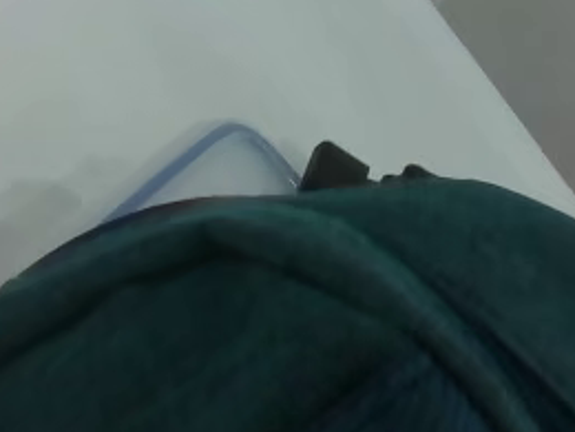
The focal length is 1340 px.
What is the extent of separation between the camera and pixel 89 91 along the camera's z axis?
501 millimetres

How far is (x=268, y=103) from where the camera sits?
0.605 m

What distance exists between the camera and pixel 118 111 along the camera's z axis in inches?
20.00

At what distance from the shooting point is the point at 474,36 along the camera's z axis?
5.476 ft

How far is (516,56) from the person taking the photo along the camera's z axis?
1.656m

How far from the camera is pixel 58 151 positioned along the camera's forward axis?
0.466 meters

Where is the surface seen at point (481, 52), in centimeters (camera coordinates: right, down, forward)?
(24.0, -20.3, 167.0)

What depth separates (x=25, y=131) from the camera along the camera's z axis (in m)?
0.458

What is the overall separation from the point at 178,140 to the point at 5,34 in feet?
0.276

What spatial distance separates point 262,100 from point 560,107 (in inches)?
43.50

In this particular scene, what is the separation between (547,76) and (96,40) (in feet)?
3.921

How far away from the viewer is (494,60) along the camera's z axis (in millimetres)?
1666

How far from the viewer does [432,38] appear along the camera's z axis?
0.801 metres

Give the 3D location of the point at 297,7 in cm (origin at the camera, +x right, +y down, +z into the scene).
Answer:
(0.5, -10.6, 68.2)

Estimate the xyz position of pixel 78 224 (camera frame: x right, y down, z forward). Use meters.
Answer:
(-0.070, 0.003, 0.452)

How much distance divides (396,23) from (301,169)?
8.17 inches

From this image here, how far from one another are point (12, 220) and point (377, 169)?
0.856ft
